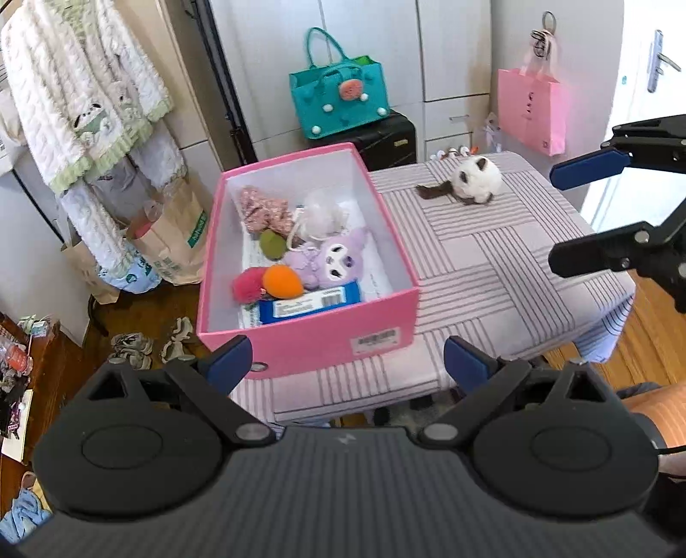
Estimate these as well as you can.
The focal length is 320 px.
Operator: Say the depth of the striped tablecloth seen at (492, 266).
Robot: 41.0 centimeters or so.
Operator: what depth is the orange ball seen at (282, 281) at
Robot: Somewhere near 37.4 centimeters.
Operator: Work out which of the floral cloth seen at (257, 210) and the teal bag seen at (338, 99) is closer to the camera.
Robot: the floral cloth
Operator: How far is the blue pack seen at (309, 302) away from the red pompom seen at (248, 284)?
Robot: Looks like 8.2 centimeters.
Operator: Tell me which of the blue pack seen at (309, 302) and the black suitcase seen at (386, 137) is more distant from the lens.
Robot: That would be the black suitcase.
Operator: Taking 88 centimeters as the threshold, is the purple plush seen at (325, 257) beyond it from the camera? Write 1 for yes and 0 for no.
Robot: 0
